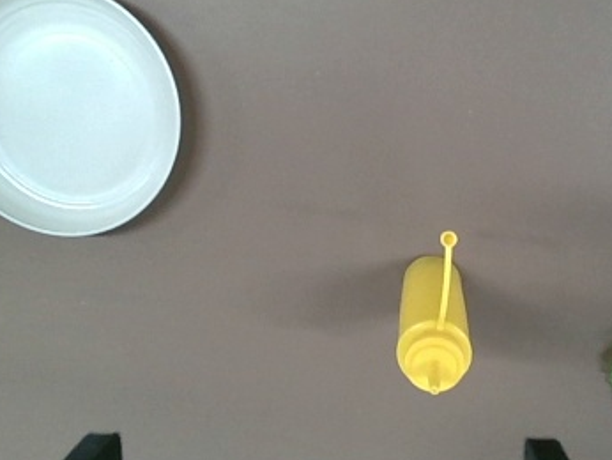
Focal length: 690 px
So is pixel (130, 317) further from the camera than 0.3 m, would you say?
Yes.
How far is pixel (190, 416) away from pixel (595, 57)?
0.461 m.
Need to know how much deeper pixel (227, 188) is than pixel (595, 57).
0.075 m.
Say the depth of pixel (190, 416).
0.636 m.
From where this photo was taken, how far away is pixel (460, 248)?
0.554 m.
Camera distance of pixel (29, 75)?
0.564 m.
what is distance of pixel (225, 174) to the camera
0.568 m.
